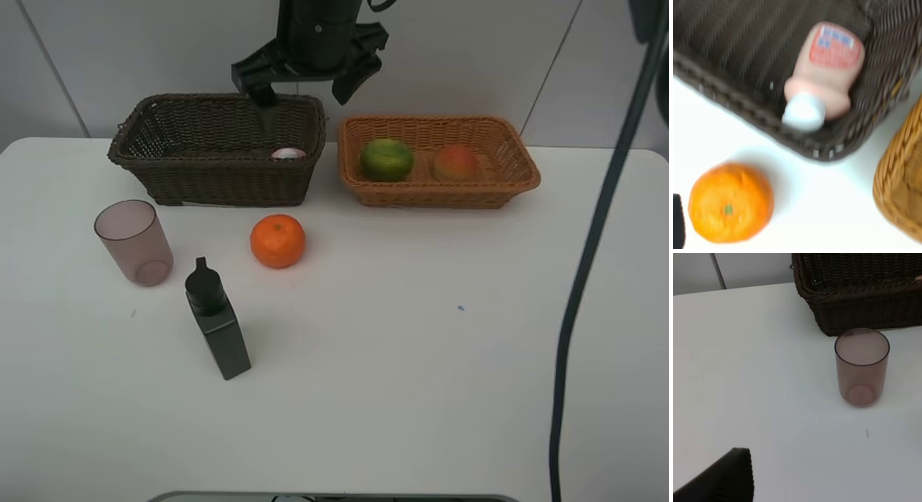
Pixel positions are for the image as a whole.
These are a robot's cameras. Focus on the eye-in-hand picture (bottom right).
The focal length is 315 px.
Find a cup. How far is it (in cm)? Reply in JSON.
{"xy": [862, 367], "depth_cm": 37.7}
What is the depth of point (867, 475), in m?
0.39
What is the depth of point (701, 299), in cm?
63.9
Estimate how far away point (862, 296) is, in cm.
46.8
